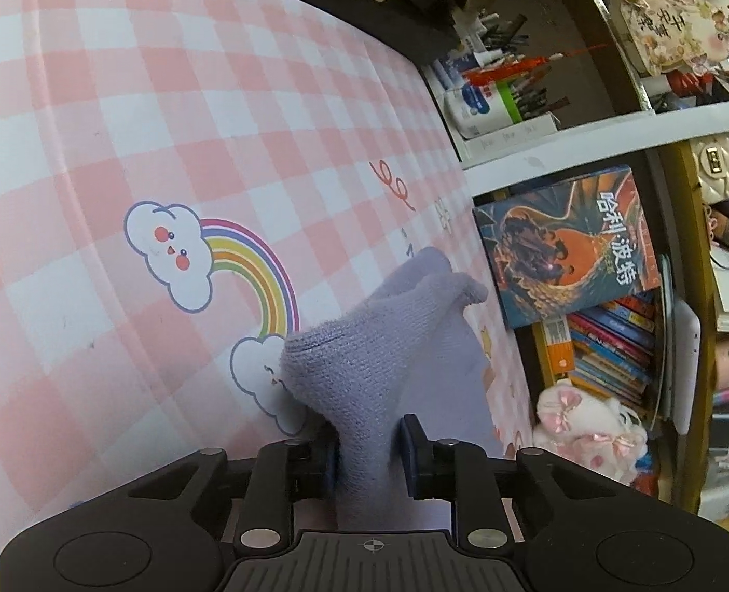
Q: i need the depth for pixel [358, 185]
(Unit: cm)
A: Relative to the camera, pixel [358, 185] sits at a depth of 23.5 centimetres.
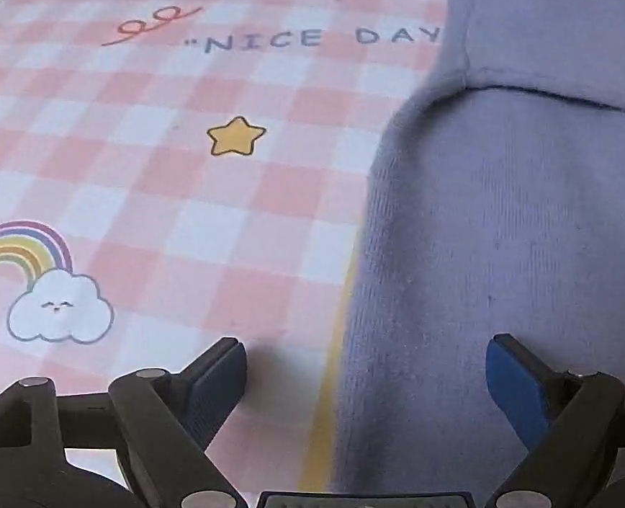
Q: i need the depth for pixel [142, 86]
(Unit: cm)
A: Relative to the camera, pixel [142, 86] sits at a depth of 25.1 centimetres.
